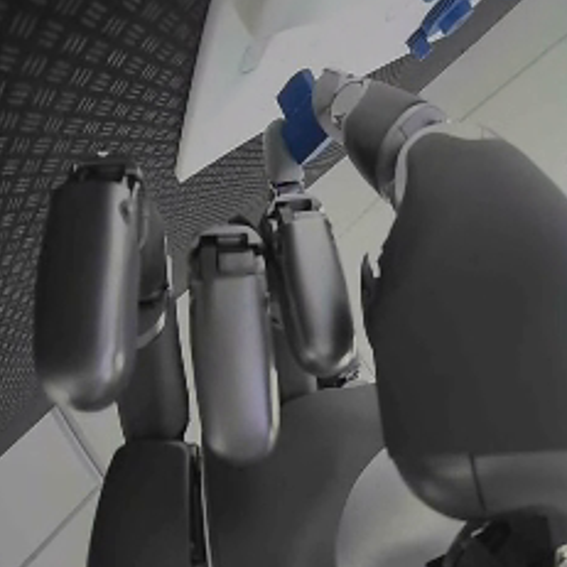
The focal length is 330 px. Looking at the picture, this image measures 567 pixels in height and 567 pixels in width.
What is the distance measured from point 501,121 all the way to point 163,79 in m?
1.632

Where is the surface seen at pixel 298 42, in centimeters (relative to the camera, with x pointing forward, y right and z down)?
(13.4, 0.3, -8.6)

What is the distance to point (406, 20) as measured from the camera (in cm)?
19.7

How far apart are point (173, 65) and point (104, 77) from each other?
27 millimetres

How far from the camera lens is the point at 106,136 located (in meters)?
0.119

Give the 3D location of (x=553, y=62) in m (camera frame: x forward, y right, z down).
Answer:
(0.961, 1.152, -0.739)

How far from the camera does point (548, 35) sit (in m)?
0.922

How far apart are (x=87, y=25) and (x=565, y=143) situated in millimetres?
1679

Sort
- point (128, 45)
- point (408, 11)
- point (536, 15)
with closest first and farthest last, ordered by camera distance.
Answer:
1. point (128, 45)
2. point (408, 11)
3. point (536, 15)

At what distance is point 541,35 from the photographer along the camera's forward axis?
3.105ft

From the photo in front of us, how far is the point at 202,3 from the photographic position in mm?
91

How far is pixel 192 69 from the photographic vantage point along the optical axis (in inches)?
4.75

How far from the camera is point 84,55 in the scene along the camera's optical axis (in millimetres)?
79

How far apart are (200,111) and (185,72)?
2.1 cm

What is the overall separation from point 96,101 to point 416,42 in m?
0.262

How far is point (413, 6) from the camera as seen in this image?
0.579 feet

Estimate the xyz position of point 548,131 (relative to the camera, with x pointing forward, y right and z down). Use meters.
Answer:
(1.093, 1.182, -0.514)

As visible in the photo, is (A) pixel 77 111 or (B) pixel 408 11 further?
(B) pixel 408 11

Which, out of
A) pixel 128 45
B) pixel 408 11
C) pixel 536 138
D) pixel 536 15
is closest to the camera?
pixel 128 45

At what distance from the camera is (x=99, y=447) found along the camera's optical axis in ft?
3.933

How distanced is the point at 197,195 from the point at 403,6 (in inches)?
7.30

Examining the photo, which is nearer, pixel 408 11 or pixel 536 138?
pixel 408 11
